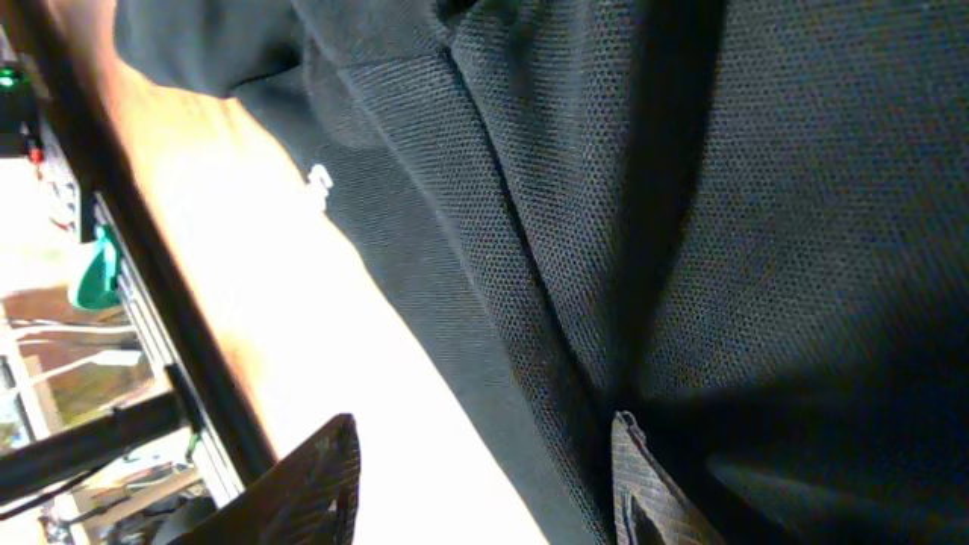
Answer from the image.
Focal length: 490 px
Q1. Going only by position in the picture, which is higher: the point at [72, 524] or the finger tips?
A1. The finger tips.

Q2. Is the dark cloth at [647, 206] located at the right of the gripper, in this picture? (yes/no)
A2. Yes.

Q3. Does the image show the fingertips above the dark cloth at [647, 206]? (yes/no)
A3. No.

